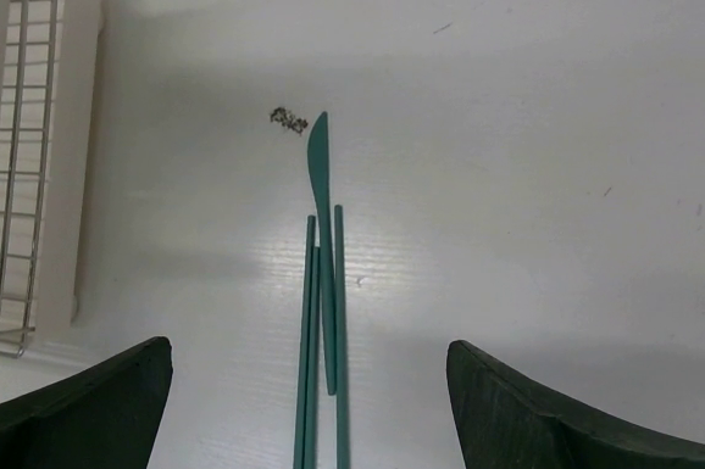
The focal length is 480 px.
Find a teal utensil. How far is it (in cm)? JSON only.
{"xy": [318, 139], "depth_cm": 32.5}
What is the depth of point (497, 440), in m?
0.103
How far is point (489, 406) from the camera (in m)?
0.109
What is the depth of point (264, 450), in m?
0.337
